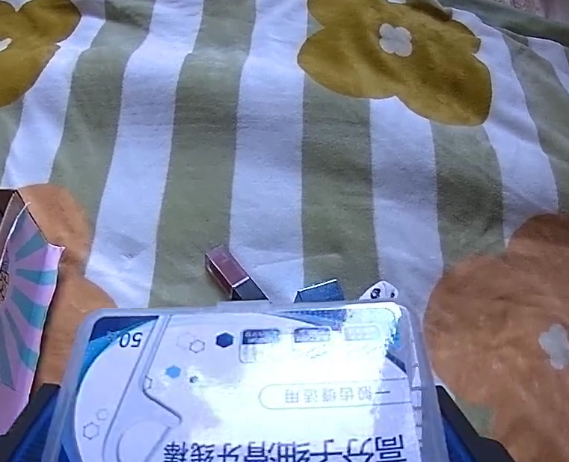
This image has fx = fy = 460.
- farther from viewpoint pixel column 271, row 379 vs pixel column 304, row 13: Pixel column 304, row 13.
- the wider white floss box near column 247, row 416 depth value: 9 centimeters.
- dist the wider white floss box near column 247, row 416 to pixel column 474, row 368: 36 centimeters.
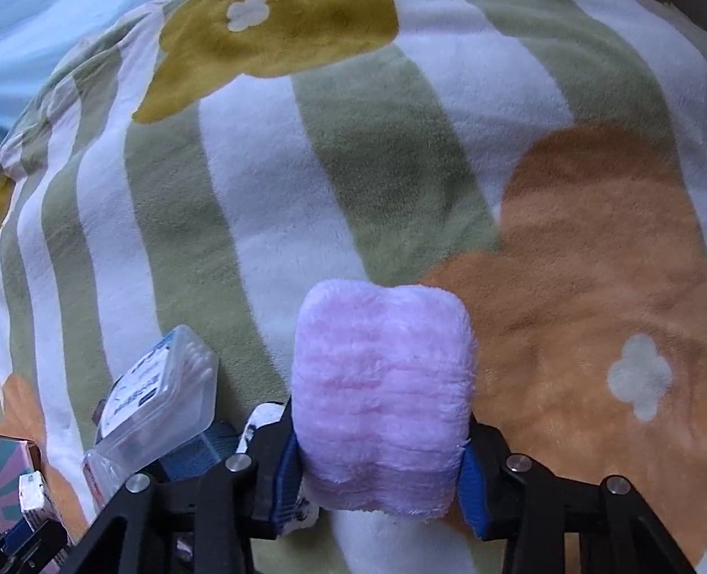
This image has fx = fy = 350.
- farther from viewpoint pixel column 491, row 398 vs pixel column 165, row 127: Pixel column 165, row 127.
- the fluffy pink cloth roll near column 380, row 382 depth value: 8 centimeters.
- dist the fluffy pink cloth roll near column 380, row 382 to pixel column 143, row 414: 13 centimeters.
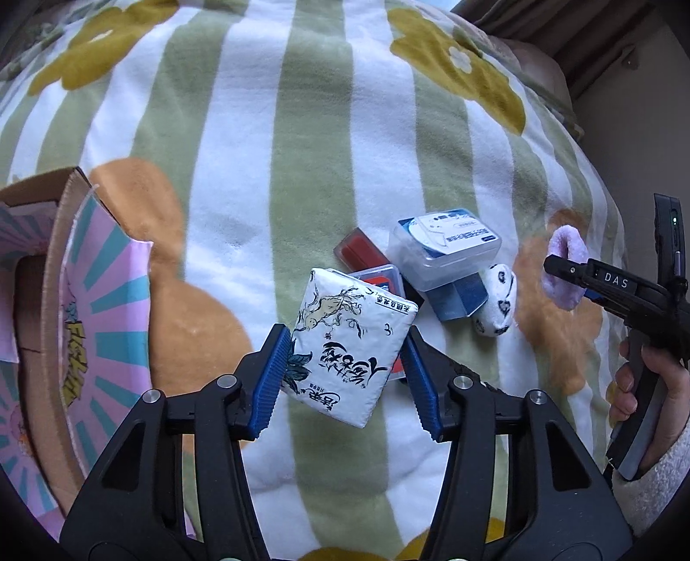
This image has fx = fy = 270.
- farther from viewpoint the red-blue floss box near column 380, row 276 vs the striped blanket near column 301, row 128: The striped blanket.
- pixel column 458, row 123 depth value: 24 centimeters.
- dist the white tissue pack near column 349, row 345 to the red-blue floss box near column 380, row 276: 8 centimeters.
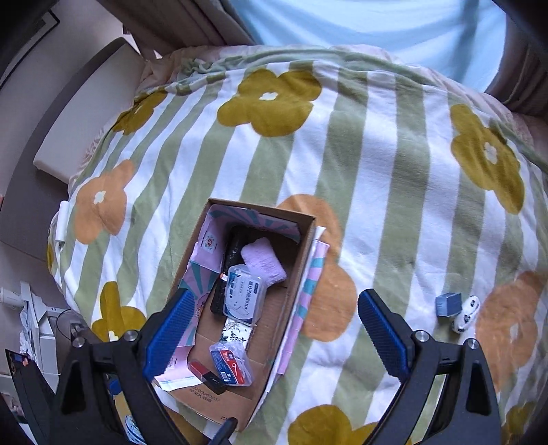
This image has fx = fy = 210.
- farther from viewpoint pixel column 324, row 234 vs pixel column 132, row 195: Pixel column 132, row 195.
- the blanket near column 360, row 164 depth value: 35 centimeters.
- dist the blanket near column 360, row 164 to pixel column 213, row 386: 46 centimeters.
